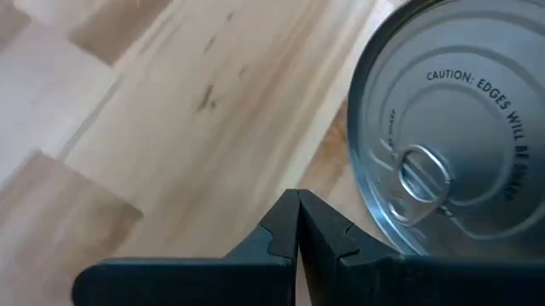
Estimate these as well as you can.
range to point x=500, y=106 = 8.1cm
camera range to point x=231, y=213 = 10.6cm
point x=302, y=176 camera range = 11.5cm
